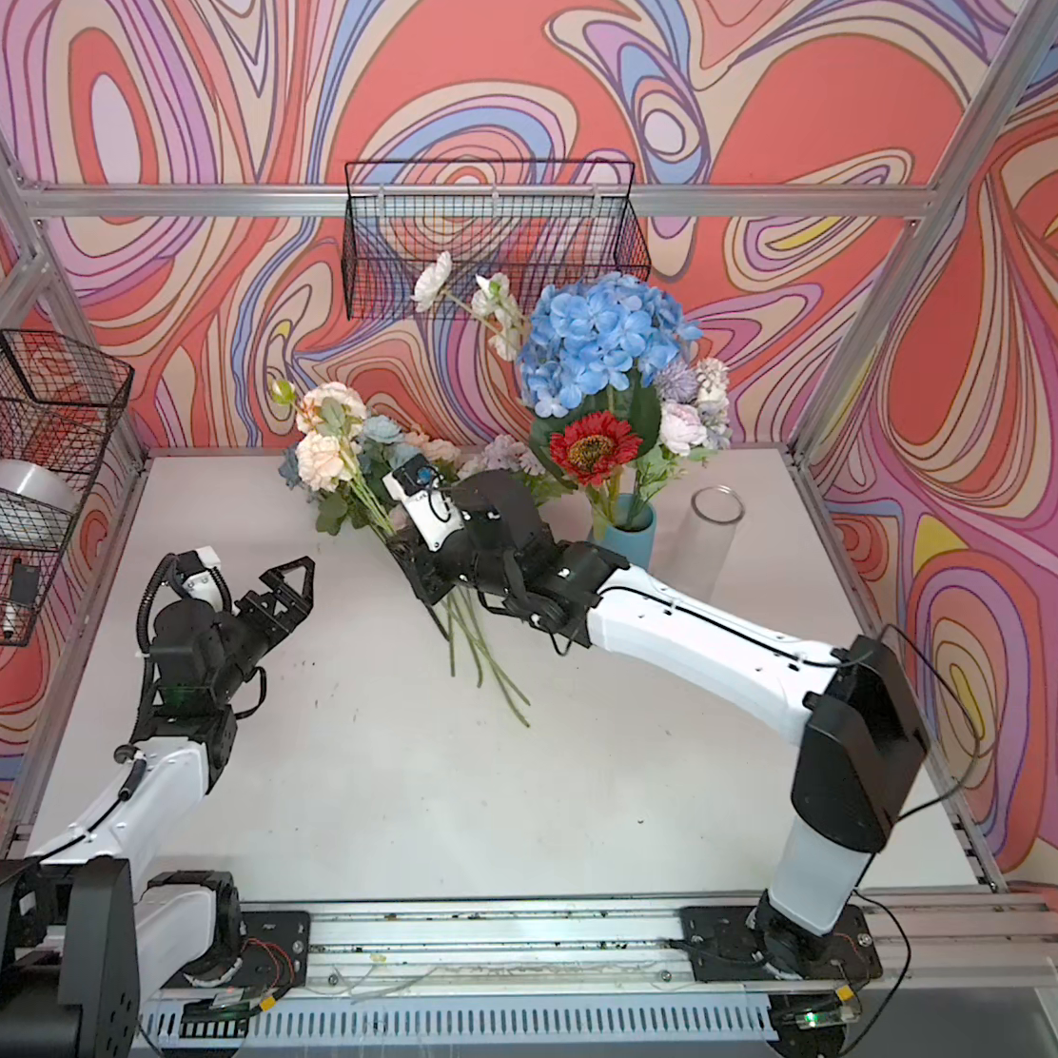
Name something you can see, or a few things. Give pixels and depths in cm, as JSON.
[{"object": "red gerbera flower stem", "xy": [595, 450], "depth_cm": 76.6}, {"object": "bright blue hydrangea stem", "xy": [593, 332], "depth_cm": 67.3}, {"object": "white poppy flower stem", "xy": [490, 303], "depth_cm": 80.6}]
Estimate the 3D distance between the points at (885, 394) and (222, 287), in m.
1.02
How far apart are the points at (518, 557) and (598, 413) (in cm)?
25.2
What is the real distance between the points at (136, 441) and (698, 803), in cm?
105.3
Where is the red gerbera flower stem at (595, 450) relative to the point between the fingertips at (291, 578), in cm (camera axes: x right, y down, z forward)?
35.3, -14.9, -9.1
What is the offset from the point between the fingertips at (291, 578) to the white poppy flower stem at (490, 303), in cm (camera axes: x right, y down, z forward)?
24.1, -32.2, -5.1
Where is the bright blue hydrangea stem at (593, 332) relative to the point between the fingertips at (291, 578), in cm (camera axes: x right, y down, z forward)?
33.0, -25.4, -18.4
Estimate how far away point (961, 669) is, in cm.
90.4
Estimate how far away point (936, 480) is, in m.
0.95
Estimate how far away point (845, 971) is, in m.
0.73
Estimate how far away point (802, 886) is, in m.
0.61
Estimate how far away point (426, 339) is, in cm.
112.5
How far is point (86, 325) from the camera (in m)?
1.06
